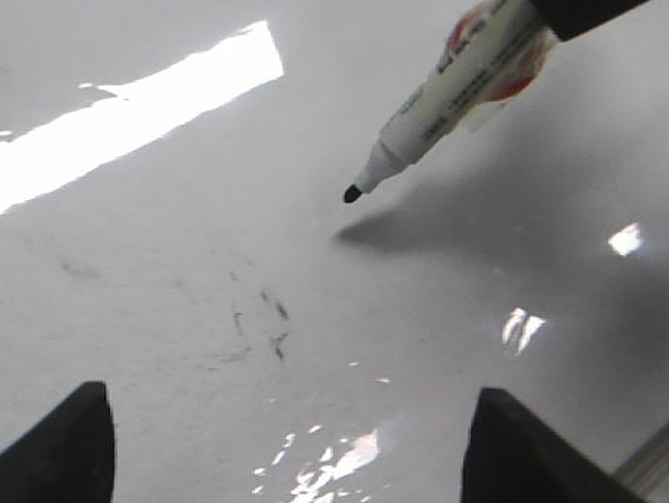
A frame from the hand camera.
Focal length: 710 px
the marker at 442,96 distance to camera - 8.1 inches
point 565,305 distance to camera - 10.5 inches
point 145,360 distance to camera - 8.3 inches
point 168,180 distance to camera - 9.1 inches
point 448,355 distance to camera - 9.7 inches
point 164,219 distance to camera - 9.0 inches
